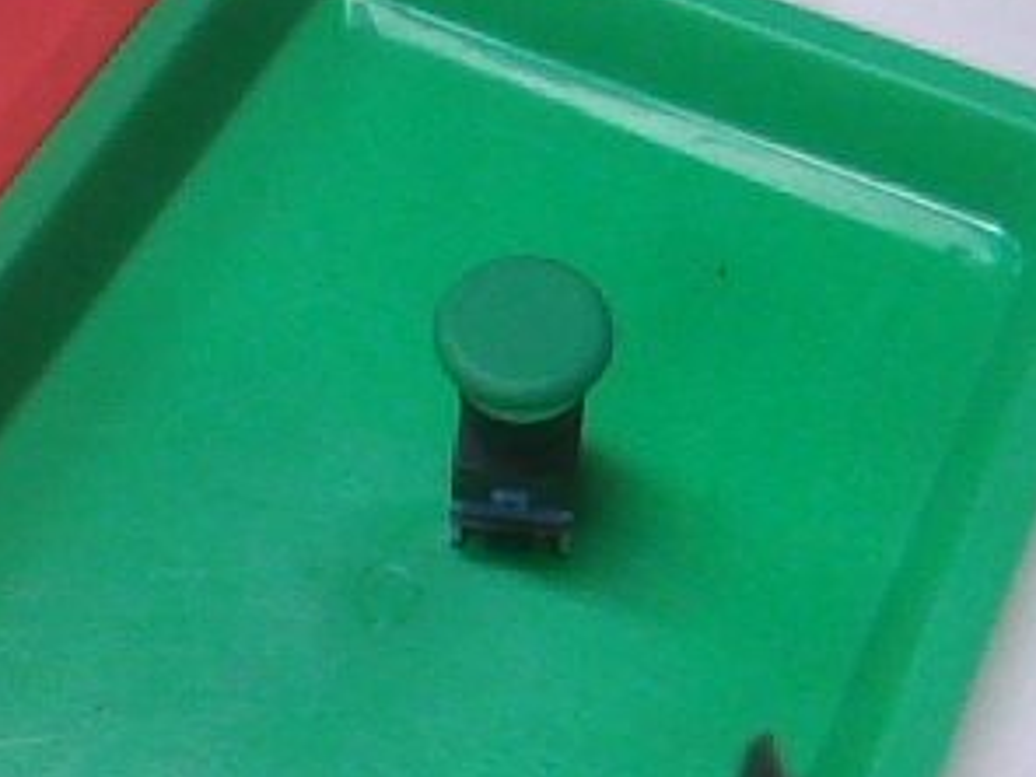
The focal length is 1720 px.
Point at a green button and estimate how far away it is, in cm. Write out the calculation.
Location: (526, 327)
Opposite edges: (435, 339), (610, 339)
Size in the image = 610 - 435 = 175 px
True size ≈ 3.6 cm
Depth = focal length × true size / size in the image = 1720 × 3.6 / 175 = 35.4 cm
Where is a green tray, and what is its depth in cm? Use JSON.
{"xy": [106, 582], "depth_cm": 41.0}
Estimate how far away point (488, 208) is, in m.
0.468
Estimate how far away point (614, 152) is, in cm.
47.9
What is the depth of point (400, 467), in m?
0.428
